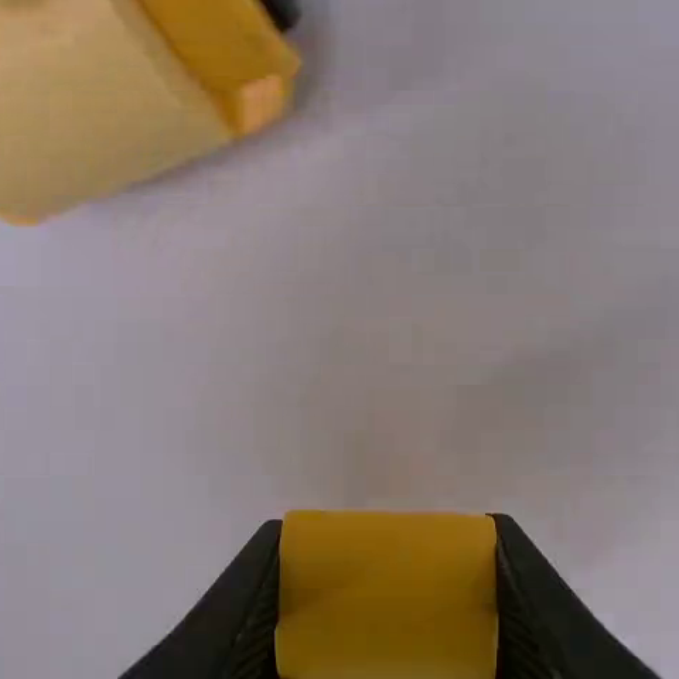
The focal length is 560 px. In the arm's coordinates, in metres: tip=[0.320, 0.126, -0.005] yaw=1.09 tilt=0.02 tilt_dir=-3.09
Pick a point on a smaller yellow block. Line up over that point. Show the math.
Smaller yellow block: pixel (386, 596)
Spot straight below the gripper: (394, 549)
Gap right in the picture ≈ -0.001 m
Gap up in the picture ≈ 0.006 m (measured parallel to the ground, though from here the point appears below the landing spot)
Picture right, in the arm's axes = (cos(yaw), sin(yaw)) = (cos(1.09), sin(1.09)) = (0.462, 0.887)
Picture up, in the arm's axes = (-sin(yaw), cos(yaw)) = (-0.887, 0.462)
Move = gap right × picture right + gap up × picture up = -0.001 × (0.462, 0.887) + 0.006 × (-0.887, 0.462) = (-0.006, 0.002) m
Target = tip + move = (0.320, 0.126) + (-0.006, 0.002) = (0.314, 0.128) m
Length of the move = √((-0.006)² + 0.002²) = 0.006 m
Lined up before the move (within 0.02 m)? 0.006 < 0.02, so yes
